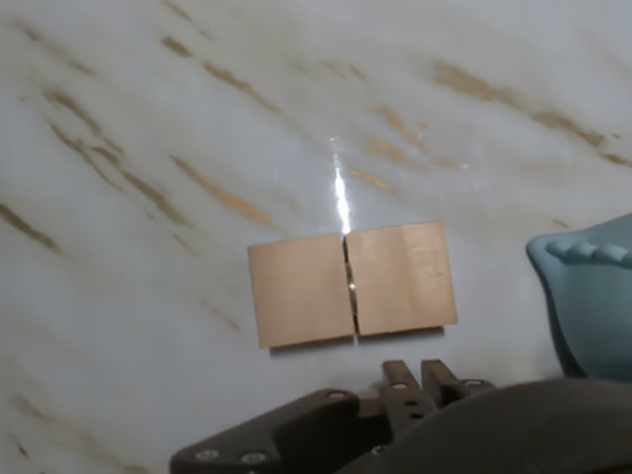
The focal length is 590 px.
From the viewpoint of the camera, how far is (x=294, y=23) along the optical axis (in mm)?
350

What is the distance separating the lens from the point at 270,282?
0.286 m

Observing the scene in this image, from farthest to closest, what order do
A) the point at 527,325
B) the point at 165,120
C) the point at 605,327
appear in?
the point at 165,120, the point at 527,325, the point at 605,327

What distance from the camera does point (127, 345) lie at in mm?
334

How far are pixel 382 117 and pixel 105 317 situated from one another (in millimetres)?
194

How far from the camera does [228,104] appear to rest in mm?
347

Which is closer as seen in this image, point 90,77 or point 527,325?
point 527,325

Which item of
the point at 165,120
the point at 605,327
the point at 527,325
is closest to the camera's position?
the point at 605,327

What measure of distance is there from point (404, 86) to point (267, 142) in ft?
0.279

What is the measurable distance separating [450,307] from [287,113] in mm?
146

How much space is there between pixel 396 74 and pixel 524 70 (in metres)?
0.072

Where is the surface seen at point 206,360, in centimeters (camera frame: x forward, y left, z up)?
(33.1, 6.1, -6.9)

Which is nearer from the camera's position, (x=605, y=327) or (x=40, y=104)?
(x=605, y=327)

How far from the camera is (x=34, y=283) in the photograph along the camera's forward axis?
341mm

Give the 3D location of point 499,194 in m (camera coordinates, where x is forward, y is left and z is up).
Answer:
(0.334, -0.103, 0.024)

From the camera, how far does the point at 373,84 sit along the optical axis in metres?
0.344

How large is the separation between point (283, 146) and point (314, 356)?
0.120m

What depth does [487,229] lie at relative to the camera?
0.332 metres

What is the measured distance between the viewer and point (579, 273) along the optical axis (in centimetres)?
28.5

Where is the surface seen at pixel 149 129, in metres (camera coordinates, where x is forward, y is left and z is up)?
(0.348, 0.097, 0.063)

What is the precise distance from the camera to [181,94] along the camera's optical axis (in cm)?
34.9
